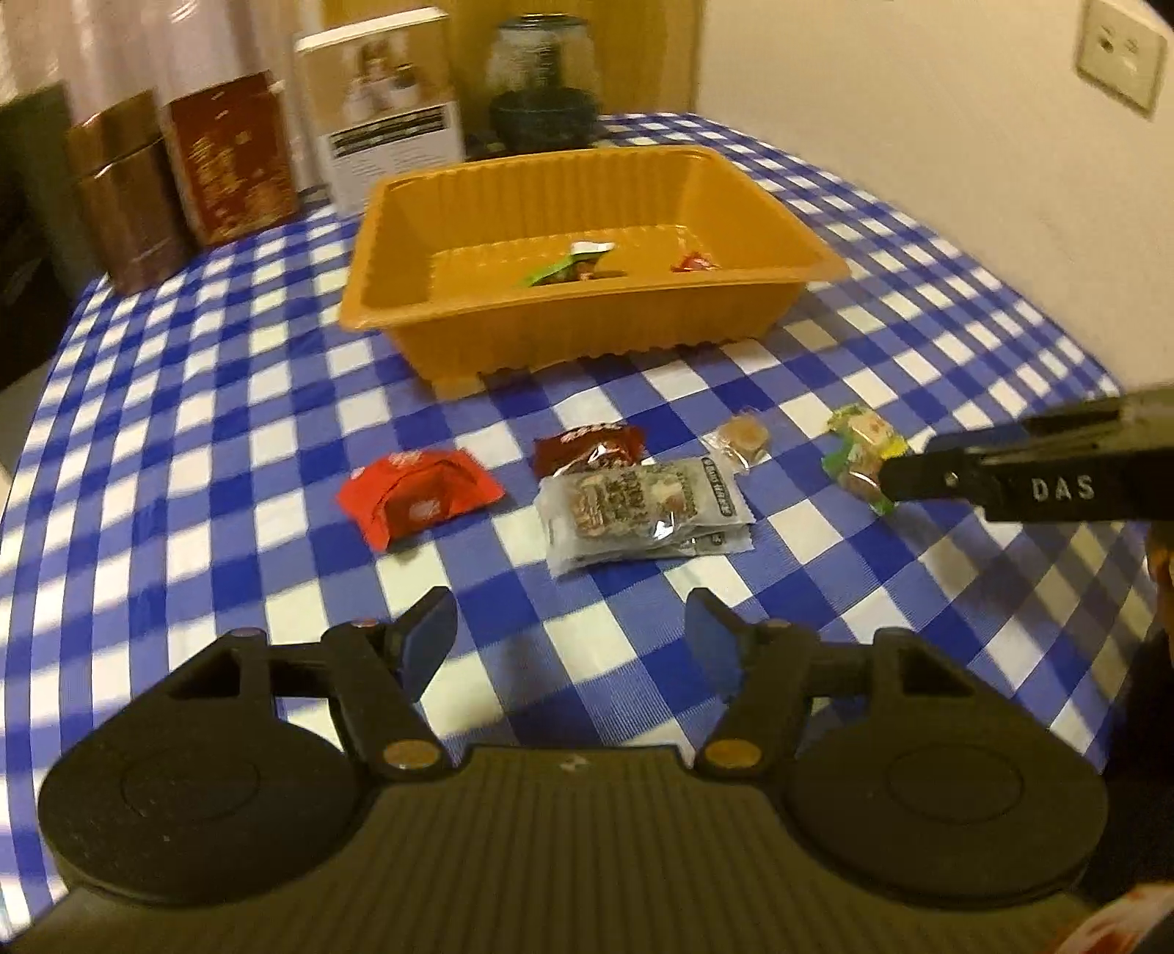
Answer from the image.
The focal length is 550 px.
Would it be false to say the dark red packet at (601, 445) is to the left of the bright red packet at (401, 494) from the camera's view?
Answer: yes
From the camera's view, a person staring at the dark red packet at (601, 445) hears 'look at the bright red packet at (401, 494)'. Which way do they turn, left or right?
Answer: left
